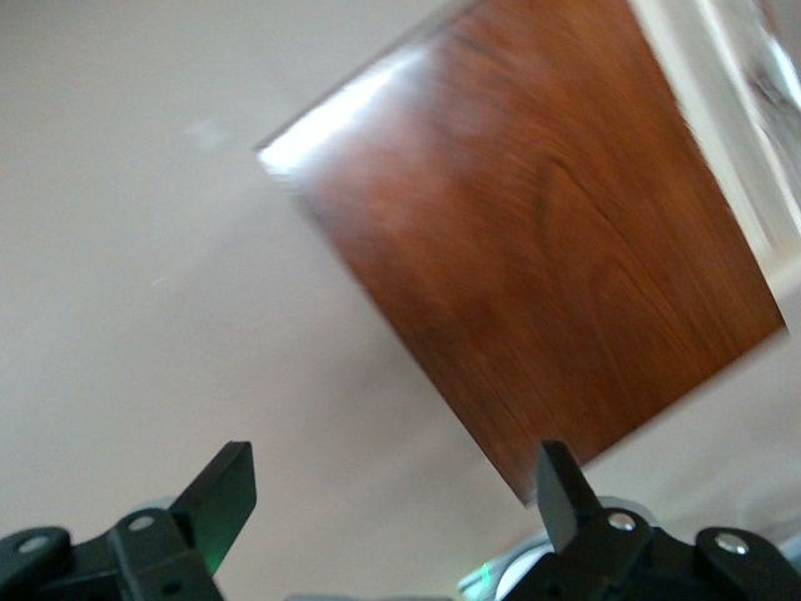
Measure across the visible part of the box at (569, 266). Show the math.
Actual size ≈ 33.5 cm
Edges: (411, 35), (666, 407)
Apparent size = sqrt((666 - 411)^2 + (407 - 35)^2) = 451 px
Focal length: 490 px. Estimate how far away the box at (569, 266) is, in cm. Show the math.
Depth = focal length * actual size / apparent size = 490 * 33.5 / 451 = 36.4 cm
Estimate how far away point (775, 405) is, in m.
0.633
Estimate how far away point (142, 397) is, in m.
0.553
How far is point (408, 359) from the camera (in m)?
0.572
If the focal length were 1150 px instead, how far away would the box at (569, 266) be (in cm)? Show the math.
Depth = focal length * actual size / apparent size = 1150 * 33.5 / 451 = 85.4 cm
